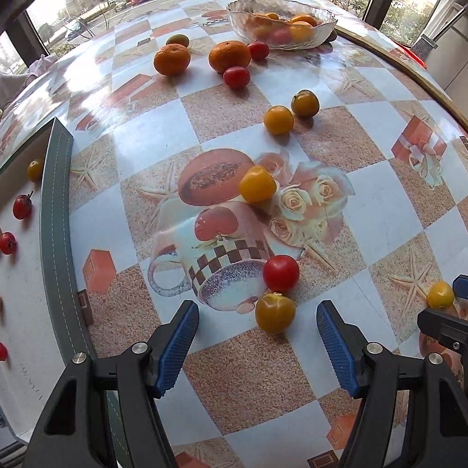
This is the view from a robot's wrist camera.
- Where in the image do you see an orange-yellow tomato, and how far from the camera (in inches)? If it isn't there, say "None".
= (275, 312), 4.2 inches
- How wide is the red tomato located at (280, 273) where the fingers would close on it in inches? Number only. If it isn't there, say "None".
= 0.8
